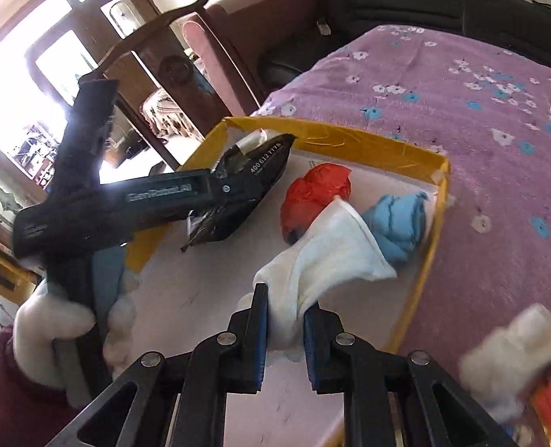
So which is further, point column 474, row 229 or the white sock at column 325, row 255?
Answer: As for point column 474, row 229 and the white sock at column 325, row 255, the farther away is point column 474, row 229.
the depth at the blue cloth at column 398, row 223 in cm?
Answer: Judging by eye, the blue cloth at column 398, row 223 is 13.2 centimeters from the camera.
please estimate depth for point column 351, row 320
(Unit: cm)
Answer: The estimated depth of point column 351, row 320 from the camera is 14.8 centimeters.
Using depth, how far is point column 474, row 229 from the white sock at column 325, row 255 in cm?
Answer: The Euclidean distance from point column 474, row 229 to the white sock at column 325, row 255 measures 13.6 centimeters.
From the camera, how far is point column 331, row 208 in cm?
Answer: The estimated depth of point column 331, row 208 from the camera is 12.8 centimeters.
distance camera point column 249, row 277
(Unit: cm)
Answer: Point column 249, row 277 is at a depth of 19.2 centimeters.
